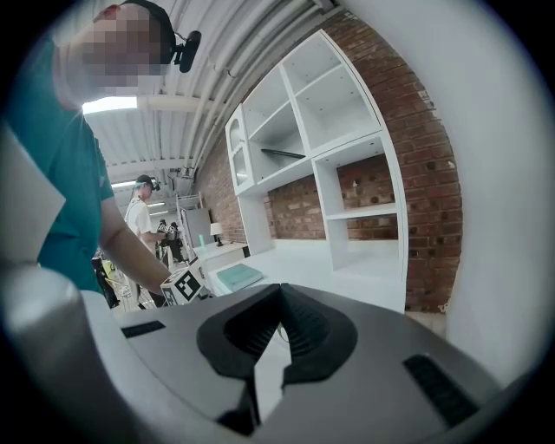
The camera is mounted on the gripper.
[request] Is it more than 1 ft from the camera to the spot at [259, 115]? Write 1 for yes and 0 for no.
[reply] 1
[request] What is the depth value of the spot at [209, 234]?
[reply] 8.7 ft
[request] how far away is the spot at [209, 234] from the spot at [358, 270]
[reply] 9.3 ft
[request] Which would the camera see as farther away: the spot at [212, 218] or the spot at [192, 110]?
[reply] The spot at [212, 218]
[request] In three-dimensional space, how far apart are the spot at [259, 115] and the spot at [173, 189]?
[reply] 14.2 ft
